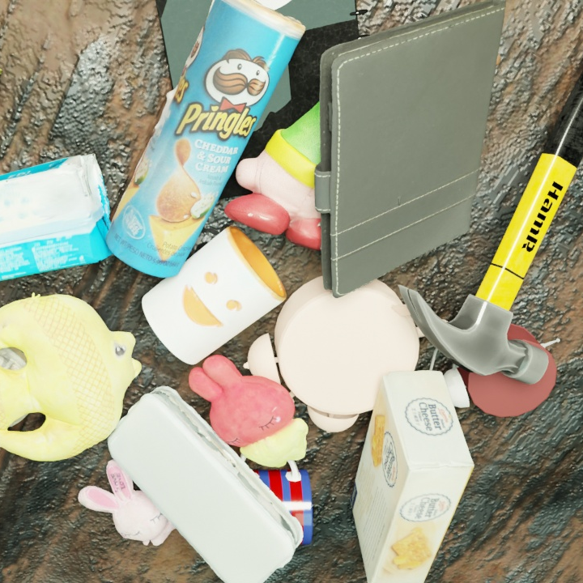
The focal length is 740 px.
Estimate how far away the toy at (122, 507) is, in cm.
78.4
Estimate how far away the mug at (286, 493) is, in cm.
75.9
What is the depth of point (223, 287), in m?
0.630
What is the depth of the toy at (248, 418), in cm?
69.6
